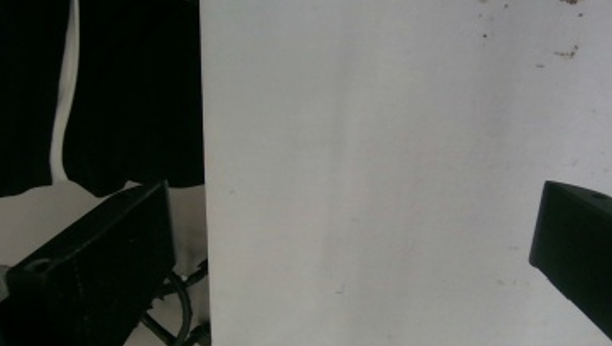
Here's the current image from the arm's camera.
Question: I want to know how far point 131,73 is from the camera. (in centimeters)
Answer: 35.2 centimeters

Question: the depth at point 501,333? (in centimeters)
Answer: 26.7 centimeters

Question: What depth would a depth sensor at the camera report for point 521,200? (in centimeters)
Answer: 24.8 centimeters

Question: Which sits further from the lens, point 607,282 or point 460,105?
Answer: point 460,105

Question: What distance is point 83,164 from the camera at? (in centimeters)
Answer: 36.4 centimeters

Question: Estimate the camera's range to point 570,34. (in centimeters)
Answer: 22.7 centimeters

